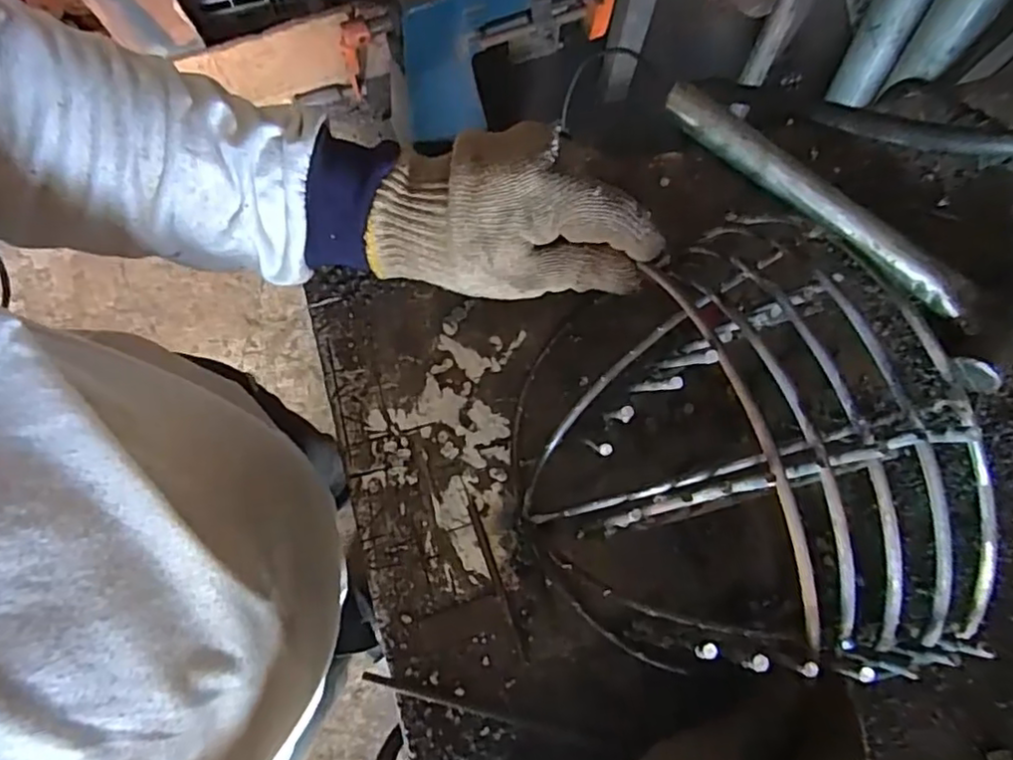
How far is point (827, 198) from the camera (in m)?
0.366
